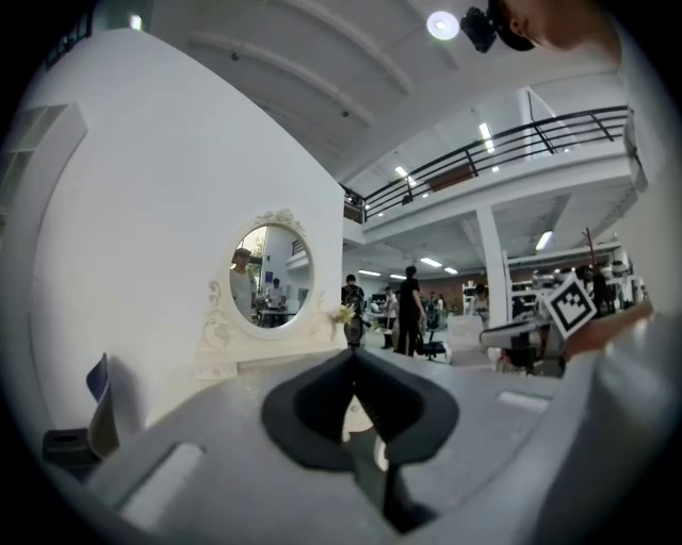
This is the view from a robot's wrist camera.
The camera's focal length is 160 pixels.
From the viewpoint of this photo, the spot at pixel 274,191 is 84 centimetres away.
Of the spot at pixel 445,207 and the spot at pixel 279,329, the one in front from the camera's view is the spot at pixel 279,329.
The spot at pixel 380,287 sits 505 centimetres from the camera.
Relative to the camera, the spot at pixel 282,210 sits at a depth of 84 centimetres.
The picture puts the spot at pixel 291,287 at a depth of 91 centimetres.
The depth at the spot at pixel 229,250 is 66 centimetres.
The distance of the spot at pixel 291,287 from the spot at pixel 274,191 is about 58 centimetres.
